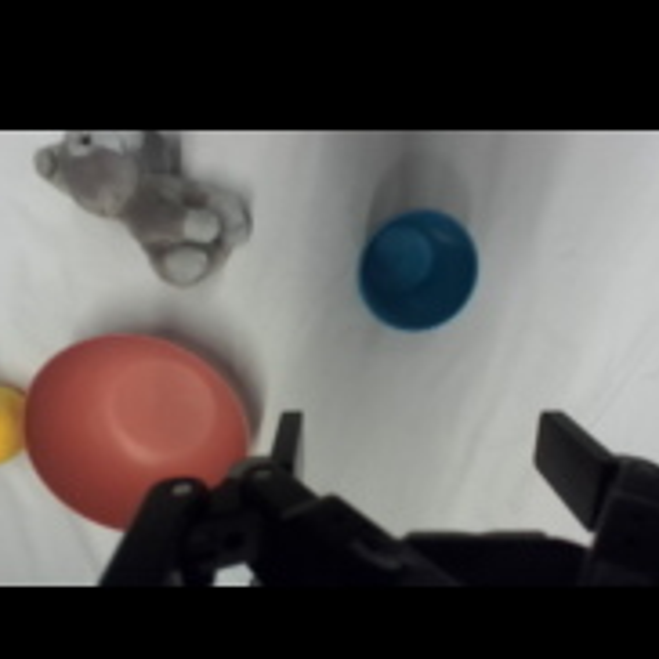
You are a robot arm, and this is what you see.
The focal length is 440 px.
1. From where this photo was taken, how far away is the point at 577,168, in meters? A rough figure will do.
Close to 0.35 m.
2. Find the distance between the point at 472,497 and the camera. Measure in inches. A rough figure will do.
The camera is 17 in from the point at 472,497.
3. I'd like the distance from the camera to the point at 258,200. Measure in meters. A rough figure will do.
Roughly 0.36 m from the viewpoint.
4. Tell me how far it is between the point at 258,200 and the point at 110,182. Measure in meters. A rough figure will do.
Straight line: 0.10 m.
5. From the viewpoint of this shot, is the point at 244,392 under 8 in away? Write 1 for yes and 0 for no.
0
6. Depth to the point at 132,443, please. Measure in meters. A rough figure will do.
The camera is 0.40 m from the point at 132,443.
